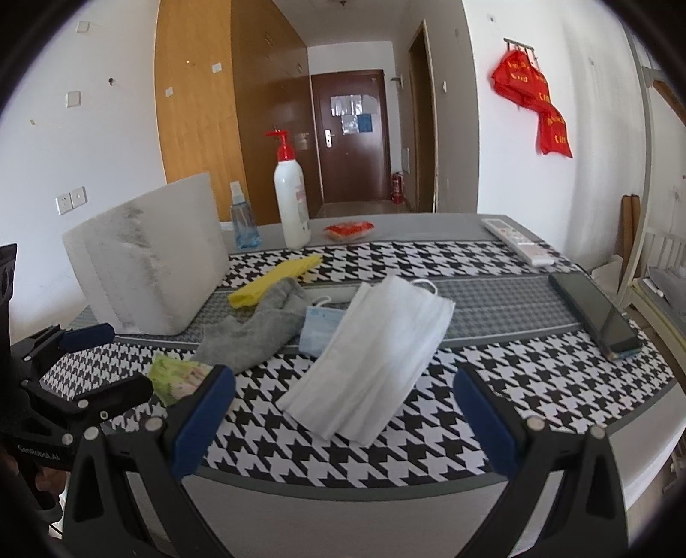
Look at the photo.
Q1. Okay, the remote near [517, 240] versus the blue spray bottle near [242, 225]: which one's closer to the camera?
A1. the remote

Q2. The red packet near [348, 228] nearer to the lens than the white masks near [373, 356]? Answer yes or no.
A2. no

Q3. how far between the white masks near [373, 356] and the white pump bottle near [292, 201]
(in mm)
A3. 303 mm

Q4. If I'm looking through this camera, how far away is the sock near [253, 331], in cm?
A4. 22.7 cm

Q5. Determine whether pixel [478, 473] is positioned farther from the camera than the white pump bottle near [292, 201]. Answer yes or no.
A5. no

